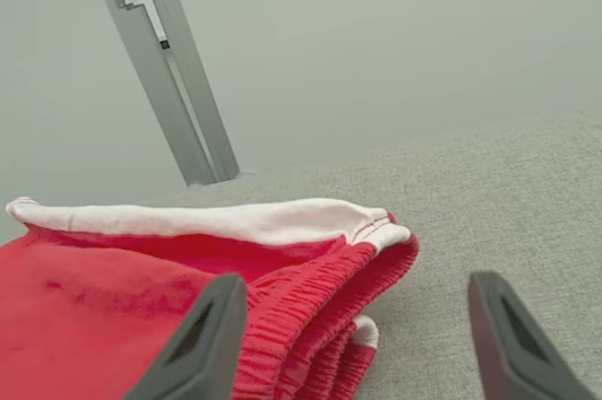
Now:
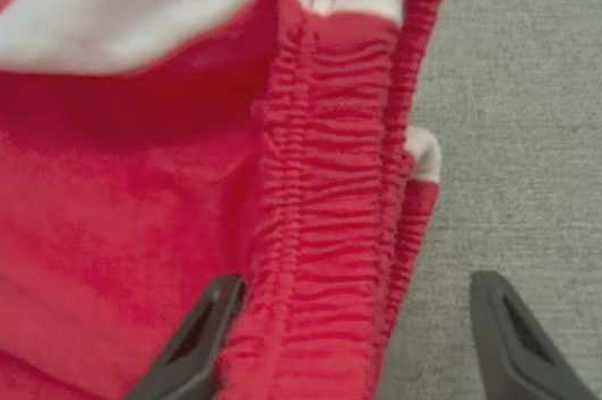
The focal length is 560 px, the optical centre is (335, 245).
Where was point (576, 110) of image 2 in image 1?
[433, 277]
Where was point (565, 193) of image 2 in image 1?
[425, 322]
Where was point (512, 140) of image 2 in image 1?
[397, 299]
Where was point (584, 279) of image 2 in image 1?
[434, 362]
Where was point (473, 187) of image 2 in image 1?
[376, 327]
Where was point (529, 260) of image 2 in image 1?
[405, 358]
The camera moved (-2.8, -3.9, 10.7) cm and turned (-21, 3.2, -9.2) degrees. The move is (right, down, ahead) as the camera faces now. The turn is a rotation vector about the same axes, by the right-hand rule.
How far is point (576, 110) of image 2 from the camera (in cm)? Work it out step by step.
In image 1: (433, 277)
Lens distortion: small
Without the rotation = (433, 277) rotated by (21, -3.2, 9.2) degrees = (415, 81)
Disparity in x = 415 − 576 = -161 px
Pixels from centre = 415 − 335 = 80 px
Depth = (focal length × move right − pixels from centre × move ahead) ÷ disparity = (560 × (-2.8) − 80 × 10.7) ÷ (-161) = (-1568 − 856) ÷ (-161) = -2424 ÷ (-161) = 15.1 cm
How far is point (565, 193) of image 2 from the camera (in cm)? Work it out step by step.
In image 1: (425, 322)
Lens distortion: small
Without the rotation = (425, 322) rotated by (21, -3.2, 9.2) degrees = (397, 126)
Disparity in x = 397 − 565 = -168 px
Pixels from centre = 397 − 335 = 62 px
Depth = (focal length × move right − pixels from centre × move ahead) ÷ disparity = (560 × (-2.8) − 62 × 10.7) ÷ (-168) = (-1568 − 663.4) ÷ (-168) = -2231.4 ÷ (-168) = 13.3 cm
